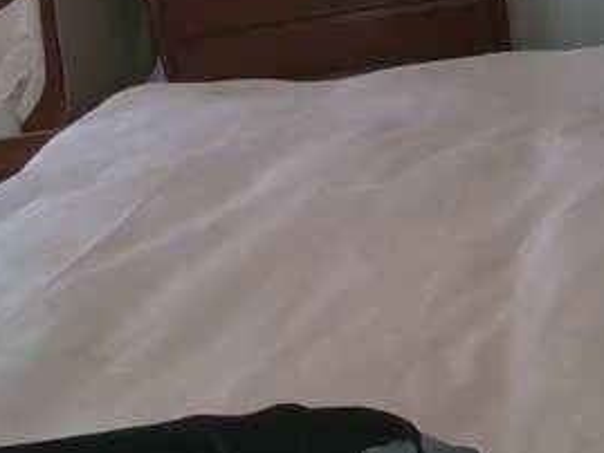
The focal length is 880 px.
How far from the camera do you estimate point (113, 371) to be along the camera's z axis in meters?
0.597

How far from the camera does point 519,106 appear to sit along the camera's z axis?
976 mm

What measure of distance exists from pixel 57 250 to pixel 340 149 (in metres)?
0.300

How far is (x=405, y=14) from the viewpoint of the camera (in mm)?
2708

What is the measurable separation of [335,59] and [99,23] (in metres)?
0.788

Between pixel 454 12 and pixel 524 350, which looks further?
pixel 454 12

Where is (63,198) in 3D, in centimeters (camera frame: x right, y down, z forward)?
(-25.6, -2.9, 97.7)

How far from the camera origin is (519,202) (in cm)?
71.8

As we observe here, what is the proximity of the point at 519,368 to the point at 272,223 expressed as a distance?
0.334 meters

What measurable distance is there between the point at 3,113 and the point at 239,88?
1.854 m

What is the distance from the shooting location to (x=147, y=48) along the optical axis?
10.777ft

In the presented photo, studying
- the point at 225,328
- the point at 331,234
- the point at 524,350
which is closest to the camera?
the point at 524,350

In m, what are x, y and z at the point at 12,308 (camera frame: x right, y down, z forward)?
(-0.226, 0.065, 0.709)

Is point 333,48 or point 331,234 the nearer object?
point 331,234

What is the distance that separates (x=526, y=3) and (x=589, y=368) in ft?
9.196

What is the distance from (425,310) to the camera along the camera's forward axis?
0.584 meters

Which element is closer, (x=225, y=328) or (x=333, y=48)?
(x=225, y=328)

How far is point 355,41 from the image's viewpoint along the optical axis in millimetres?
2775

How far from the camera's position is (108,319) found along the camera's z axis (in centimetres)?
66.7

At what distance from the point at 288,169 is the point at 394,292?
0.309m

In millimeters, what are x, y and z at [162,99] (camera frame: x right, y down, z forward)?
(-200, -184, 1311)

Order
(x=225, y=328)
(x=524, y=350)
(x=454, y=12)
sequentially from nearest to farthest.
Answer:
(x=524, y=350)
(x=225, y=328)
(x=454, y=12)

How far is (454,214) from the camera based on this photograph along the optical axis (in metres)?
0.720
